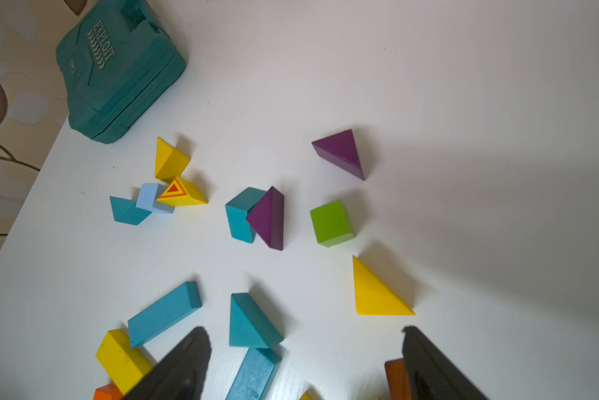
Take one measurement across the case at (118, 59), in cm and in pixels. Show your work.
Real span ≈ 18.8 cm
Opposite edges: (69, 111), (157, 20)
Apparent span = √((157 - 69)² + (111 - 20)²) = 127 px
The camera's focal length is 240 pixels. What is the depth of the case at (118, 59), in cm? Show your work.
Depth = focal length × real span / apparent span = 240 × 18.8 / 127 = 35.5 cm
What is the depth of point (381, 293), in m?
0.18
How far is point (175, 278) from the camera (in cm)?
28.2
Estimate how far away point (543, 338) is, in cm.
16.6
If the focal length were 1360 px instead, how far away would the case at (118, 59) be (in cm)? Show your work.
Depth = focal length × real span / apparent span = 1360 × 18.8 / 127 = 201.3 cm
